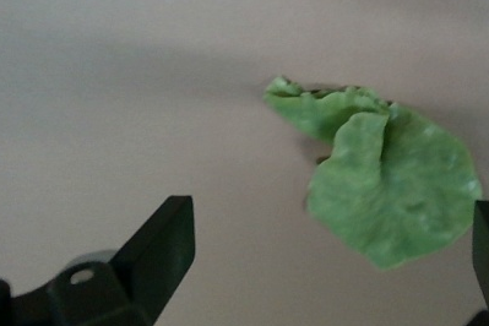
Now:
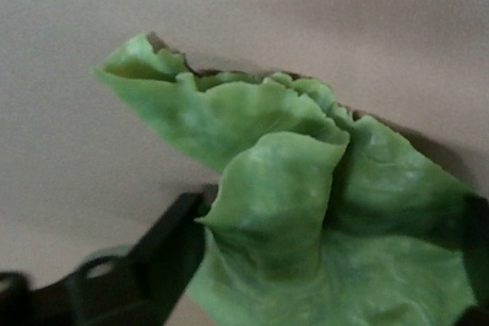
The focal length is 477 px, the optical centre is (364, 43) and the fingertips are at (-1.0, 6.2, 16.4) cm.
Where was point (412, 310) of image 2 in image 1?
[428, 203]
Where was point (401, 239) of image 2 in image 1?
[419, 164]
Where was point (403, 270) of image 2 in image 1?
[422, 182]
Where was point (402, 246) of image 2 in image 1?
[420, 168]
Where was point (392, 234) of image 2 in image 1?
[415, 162]
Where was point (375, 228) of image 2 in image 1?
[405, 160]
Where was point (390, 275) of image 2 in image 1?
[415, 186]
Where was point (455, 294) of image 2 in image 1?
[449, 191]
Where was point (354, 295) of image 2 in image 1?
[397, 197]
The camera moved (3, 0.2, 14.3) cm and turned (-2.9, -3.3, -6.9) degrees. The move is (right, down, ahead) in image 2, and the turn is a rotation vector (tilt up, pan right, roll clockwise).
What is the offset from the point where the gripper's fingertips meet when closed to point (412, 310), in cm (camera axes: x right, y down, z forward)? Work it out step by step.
Same point in image 1: (428, 203)
Lens distortion: small
Corrected for the turn = (428, 203) rotated by (2.9, 3.3, 6.9) degrees = (437, 186)
Parallax in y = 186 - 310 = -124 px
Pixels from centre = 186 - 43 = 143 px
Depth = (focal length * move down - pixels from centre * move ahead) / parallax = (477 * 0.2 - 143 * 14.3) / (-124) = (95.4 - 2044.9) / (-124) = -1949.5 / (-124) = 15.7 cm
Right of the camera = (x - centre x) * depth / focal length = (412 - 364) * 15.7 / 477 = 1.6 cm
Down from the camera = (y - centre y) * depth / focal length = (310 - 43) * 15.7 / 477 = 8.8 cm
From the fingertips = (right, down, depth) - fingertips = (1.6, 8.8, 15.7) - (-1.0, 6.2, 16.4) = (2.6, 2.6, -0.7) cm
Between the fingers? no
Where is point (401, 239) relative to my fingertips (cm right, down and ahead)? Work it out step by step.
Same point in image 1: (419, 164)
Lens distortion: small
Corrected for the turn = (419, 164) rotated by (2.9, 3.3, 6.9) degrees = (433, 147)
Parallax in y = 147 - 239 = -92 px
Pixels from centre = 147 - 43 = 104 px
Depth = (focal length * move down - pixels from centre * move ahead) / parallax = (477 * 0.2 - 104 * 14.3) / (-92) = (95.4 - 1487.2) / (-92) = -1391.8 / (-92) = 15.1 cm
Right of the camera = (x - centre x) * depth / focal length = (401 - 364) * 15.1 / 477 = 1.2 cm
Down from the camera = (y - centre y) * depth / focal length = (239 - 43) * 15.1 / 477 = 6.2 cm
From the fingertips = (right, down, depth) - fingertips = (1.2, 6.2, 15.1) - (-1.0, 6.2, 16.4) = (2.2, 0.0, -1.3) cm
Between the fingers? maybe
